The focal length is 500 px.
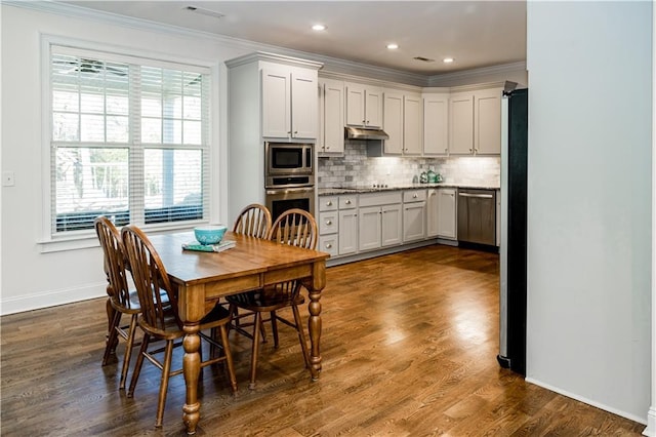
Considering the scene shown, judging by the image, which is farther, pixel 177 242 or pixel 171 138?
pixel 171 138

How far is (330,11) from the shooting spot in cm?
460

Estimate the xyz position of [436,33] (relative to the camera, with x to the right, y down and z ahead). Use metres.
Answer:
(1.15, -1.97, 5.37)

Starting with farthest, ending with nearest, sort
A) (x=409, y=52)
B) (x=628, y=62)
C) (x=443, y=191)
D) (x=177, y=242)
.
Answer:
(x=443, y=191) > (x=409, y=52) > (x=177, y=242) > (x=628, y=62)

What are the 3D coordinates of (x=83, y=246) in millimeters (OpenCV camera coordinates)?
(-2282, 263, 4699)

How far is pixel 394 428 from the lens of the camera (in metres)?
2.42

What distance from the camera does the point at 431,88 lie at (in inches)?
297

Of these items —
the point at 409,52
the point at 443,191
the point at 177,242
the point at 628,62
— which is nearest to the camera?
the point at 628,62

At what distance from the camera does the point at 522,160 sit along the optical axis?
9.50 feet

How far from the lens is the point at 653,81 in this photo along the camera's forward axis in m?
2.22

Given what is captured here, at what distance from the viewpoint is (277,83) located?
531 cm

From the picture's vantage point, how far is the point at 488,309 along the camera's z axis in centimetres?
435

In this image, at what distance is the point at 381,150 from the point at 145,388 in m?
5.01

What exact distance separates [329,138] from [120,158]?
8.24 feet

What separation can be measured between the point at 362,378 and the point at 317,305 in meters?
0.52

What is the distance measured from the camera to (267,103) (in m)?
5.23

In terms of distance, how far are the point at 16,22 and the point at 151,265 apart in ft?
10.2

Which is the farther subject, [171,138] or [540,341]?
[171,138]

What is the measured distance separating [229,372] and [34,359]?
4.51 feet

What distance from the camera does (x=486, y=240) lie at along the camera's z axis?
704 cm

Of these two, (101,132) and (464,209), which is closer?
(101,132)

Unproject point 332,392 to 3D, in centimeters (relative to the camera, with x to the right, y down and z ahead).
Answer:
(3, 97, 280)

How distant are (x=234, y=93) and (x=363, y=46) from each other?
166 cm
